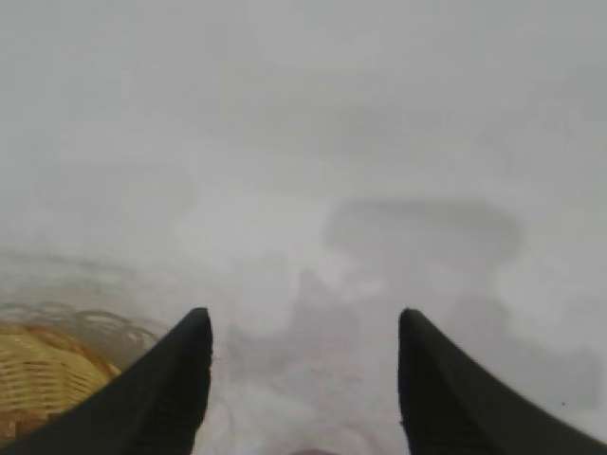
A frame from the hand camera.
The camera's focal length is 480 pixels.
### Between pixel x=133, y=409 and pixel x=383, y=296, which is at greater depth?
Pixel x=383, y=296, I'd say.

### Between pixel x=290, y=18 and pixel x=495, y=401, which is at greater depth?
Pixel x=290, y=18, I'd say.

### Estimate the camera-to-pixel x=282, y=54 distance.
I'd say 25.3cm.

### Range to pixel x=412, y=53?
About 23.7cm from the camera.

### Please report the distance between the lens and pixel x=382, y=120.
Pixel x=382, y=120 sits about 23.5cm away.

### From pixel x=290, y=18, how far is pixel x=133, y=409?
~22.5cm

